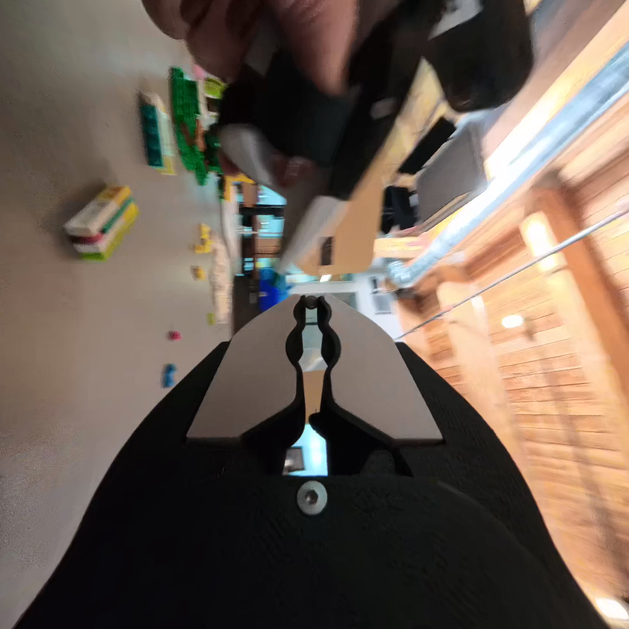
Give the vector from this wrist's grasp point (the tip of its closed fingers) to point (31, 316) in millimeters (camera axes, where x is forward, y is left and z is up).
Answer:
(-68, 81, -9)

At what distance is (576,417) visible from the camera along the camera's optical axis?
2.334 metres

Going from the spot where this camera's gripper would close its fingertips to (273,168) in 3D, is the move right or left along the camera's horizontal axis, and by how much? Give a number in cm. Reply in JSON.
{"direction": "left", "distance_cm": 1.8}

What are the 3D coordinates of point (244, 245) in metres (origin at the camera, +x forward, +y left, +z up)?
(2.188, 0.583, 0.572)

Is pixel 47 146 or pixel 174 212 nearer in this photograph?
pixel 47 146

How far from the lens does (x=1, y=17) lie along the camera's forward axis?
71 millimetres

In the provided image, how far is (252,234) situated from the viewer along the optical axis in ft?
7.189

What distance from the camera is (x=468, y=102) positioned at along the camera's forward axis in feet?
0.501

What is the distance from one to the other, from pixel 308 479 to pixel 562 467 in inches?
142.27

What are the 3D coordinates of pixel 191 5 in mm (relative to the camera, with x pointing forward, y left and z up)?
(92, 43, 108)

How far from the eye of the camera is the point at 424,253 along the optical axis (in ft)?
9.926

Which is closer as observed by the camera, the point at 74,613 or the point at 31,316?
the point at 74,613

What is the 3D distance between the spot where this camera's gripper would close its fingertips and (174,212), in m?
0.148

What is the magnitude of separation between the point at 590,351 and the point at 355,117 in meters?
2.723

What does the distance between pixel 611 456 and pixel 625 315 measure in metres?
1.129

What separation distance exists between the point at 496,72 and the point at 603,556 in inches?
146.96

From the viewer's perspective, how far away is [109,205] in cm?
10.4

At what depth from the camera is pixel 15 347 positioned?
2.79 inches

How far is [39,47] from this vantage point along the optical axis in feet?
0.272

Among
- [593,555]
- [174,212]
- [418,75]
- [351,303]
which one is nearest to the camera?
[418,75]

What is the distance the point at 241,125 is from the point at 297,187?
33 mm

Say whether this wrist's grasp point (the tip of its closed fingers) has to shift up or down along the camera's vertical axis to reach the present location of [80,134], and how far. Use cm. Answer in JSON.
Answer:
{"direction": "up", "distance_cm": 6.0}

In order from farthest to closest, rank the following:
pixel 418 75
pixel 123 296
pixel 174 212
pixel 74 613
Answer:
pixel 174 212 → pixel 123 296 → pixel 418 75 → pixel 74 613

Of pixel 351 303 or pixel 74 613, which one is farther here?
pixel 351 303

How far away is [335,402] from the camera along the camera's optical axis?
73 millimetres

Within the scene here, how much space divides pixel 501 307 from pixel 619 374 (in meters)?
1.269

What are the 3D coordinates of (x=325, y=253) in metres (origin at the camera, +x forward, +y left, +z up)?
(0.651, -0.026, 0.150)
